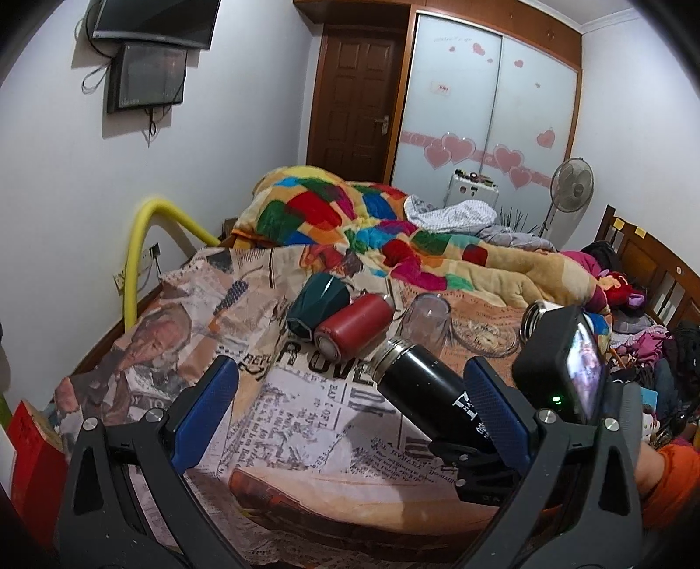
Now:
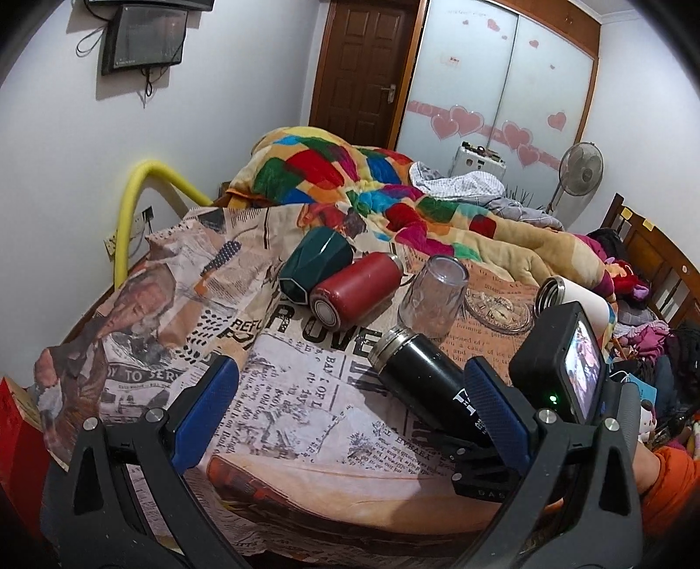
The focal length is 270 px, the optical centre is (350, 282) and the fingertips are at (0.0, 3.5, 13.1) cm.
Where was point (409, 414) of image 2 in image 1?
[402, 431]
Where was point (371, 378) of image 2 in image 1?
[368, 401]
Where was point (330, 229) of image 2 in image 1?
[330, 269]
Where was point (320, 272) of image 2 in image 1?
[322, 312]
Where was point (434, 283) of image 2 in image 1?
[420, 319]
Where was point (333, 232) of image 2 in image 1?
[333, 273]
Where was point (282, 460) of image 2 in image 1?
[294, 471]
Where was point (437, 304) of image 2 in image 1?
[425, 336]
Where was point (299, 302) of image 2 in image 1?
[305, 338]
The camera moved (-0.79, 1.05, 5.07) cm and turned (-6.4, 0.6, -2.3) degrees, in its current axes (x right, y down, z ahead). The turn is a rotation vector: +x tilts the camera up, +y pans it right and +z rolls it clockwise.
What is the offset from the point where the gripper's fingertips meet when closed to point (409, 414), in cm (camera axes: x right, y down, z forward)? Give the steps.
Same point in image 1: (402, 431)
Lens distortion: too large to triangulate
Depth ≈ 24.3 cm
Right of the camera ≈ 5.9 cm
Down from the camera ≈ 13.3 cm
Offset = (right, down, depth) - fingertips = (5.9, 13.3, 24.3) - (0.0, 3.5, 13.1) = (5.9, 9.8, 11.2) cm
Between the fingers? no
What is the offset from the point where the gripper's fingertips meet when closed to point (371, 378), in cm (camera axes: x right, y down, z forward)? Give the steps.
Same point in image 1: (368, 401)
Lens distortion: too large to triangulate
Depth ≈ 27.1 cm
Right of the camera ≈ 2.2 cm
Down from the camera ≈ 10.1 cm
Offset = (right, down, depth) - fingertips = (2.2, 10.1, 27.1) - (0.0, 3.5, 13.1) = (2.2, 6.6, 14.0) cm
Between the fingers? no
